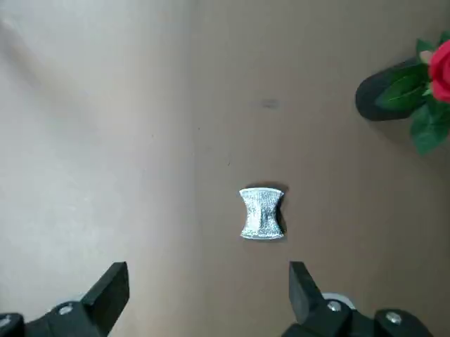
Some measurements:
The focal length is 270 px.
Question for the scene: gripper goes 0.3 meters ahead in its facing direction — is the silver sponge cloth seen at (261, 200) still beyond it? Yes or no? Yes.
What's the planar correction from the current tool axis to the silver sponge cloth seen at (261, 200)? Right 0.085 meters, down 0.062 meters.
